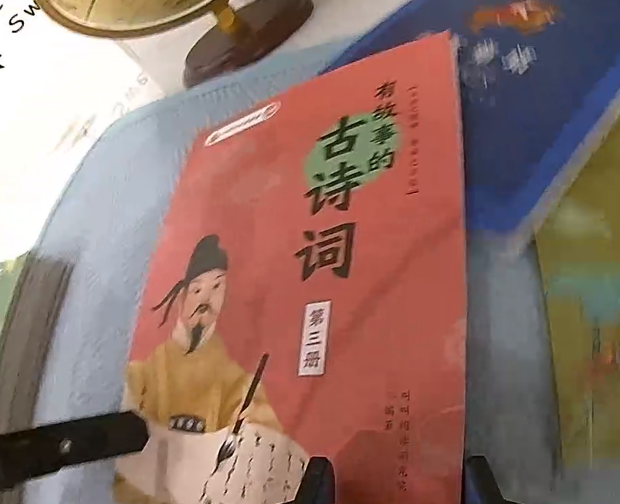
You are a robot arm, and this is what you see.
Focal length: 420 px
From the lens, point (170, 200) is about 9.9 in away.
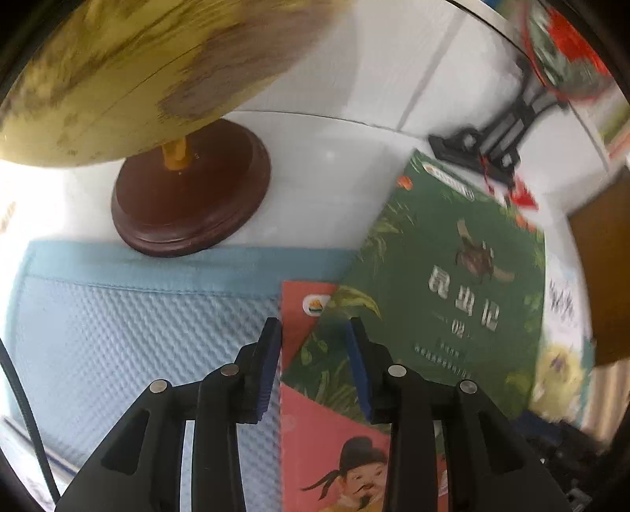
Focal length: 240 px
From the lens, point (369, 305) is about 5.6 in away.
